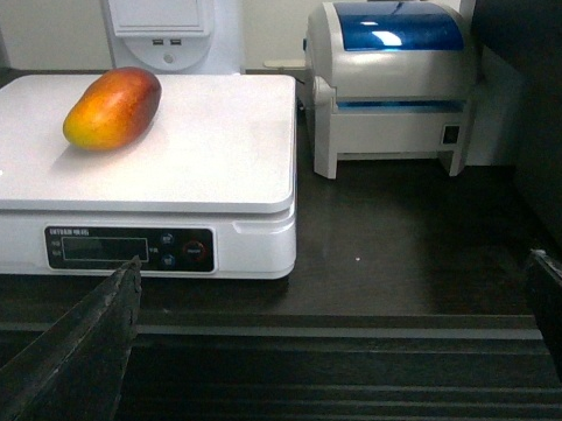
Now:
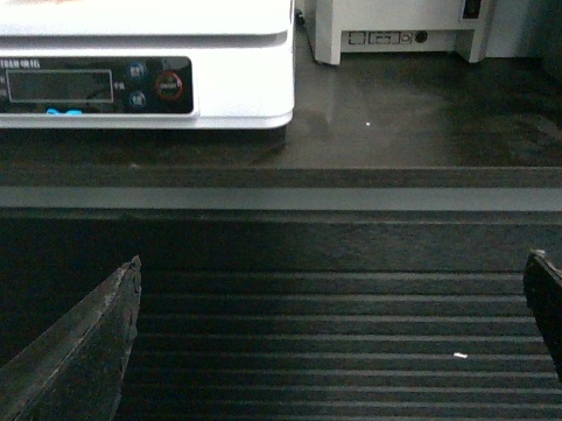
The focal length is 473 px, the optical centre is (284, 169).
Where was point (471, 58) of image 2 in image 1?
[451, 173]
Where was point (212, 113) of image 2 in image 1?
[229, 269]
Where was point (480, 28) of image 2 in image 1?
[459, 150]
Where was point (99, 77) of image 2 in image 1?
[137, 243]
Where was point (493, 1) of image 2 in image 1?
[470, 127]
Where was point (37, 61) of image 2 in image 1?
[87, 230]
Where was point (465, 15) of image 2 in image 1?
[445, 141]
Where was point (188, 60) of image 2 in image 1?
[209, 231]
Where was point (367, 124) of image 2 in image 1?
[357, 259]
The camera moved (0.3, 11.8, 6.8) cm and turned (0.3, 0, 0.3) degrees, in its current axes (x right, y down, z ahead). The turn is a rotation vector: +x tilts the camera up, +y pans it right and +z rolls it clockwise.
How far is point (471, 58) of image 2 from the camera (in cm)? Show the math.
Match in image 1: (451, 173)
Lens distortion: small
With the camera's turn undone = (451, 173) rotated by (-0.3, 0, -0.3) degrees = (451, 175)
Disparity in y = 175 - 58 = 117 px
Pixels from centre = 175 - 169 = 6 px
Depth = (focal length × move down - pixels from centre × move ahead) / disparity = (473 × 11.8 - 6 × 6.8) / 117 = (5581.4 - 40.8) / 117 = 5540.6 / 117 = 47.4 cm
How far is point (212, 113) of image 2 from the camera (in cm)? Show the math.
Match in image 1: (229, 269)
Lens distortion: small
With the camera's turn undone = (229, 269) rotated by (-0.3, 0, -0.3) degrees = (229, 272)
Disparity in y = 272 - 113 = 159 px
Pixels from centre = 272 - 169 = 103 px
Depth = (focal length × move down - pixels from centre × move ahead) / disparity = (473 × 11.8 - 103 × 6.8) / 159 = (5581.4 - 700.4) / 159 = 4881 / 159 = 30.7 cm
